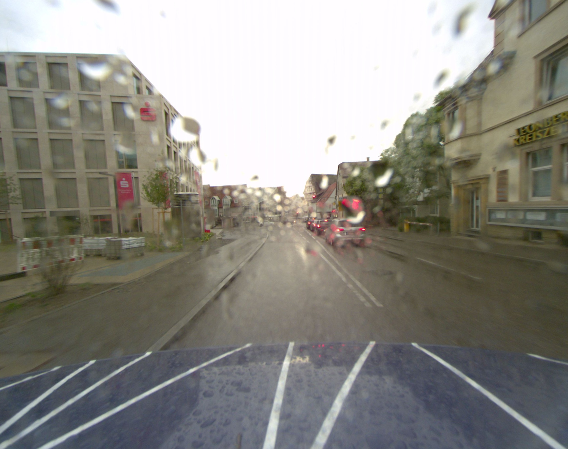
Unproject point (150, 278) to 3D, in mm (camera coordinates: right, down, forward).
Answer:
(-3870, 1572, 7142)

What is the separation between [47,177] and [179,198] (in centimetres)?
1842

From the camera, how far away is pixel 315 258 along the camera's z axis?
9.65m

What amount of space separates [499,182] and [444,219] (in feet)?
37.9

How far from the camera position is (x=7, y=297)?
5.80 metres

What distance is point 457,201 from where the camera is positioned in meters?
13.1

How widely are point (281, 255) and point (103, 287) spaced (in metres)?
6.45

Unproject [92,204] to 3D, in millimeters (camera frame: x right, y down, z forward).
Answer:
(-19228, -1980, 24798)

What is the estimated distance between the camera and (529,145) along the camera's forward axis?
29.2ft

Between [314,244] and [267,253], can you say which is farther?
[314,244]

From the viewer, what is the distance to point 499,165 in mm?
10349

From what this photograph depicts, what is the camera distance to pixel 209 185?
265 ft

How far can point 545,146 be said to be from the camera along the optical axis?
831 centimetres

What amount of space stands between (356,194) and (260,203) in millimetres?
41621

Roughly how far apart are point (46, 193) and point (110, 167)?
6.14m

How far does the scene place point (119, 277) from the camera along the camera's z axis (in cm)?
729

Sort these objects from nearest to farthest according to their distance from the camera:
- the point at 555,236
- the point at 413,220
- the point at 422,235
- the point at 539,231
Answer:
the point at 555,236
the point at 539,231
the point at 422,235
the point at 413,220

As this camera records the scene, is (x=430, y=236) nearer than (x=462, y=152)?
No

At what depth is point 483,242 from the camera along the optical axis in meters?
10.9

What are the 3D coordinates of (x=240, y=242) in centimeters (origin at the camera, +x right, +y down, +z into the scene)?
(-320, 132, 1795)

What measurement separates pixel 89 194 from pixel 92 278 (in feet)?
74.0

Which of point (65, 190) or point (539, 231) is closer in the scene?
point (539, 231)

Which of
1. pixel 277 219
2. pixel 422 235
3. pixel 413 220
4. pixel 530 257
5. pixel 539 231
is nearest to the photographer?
pixel 530 257
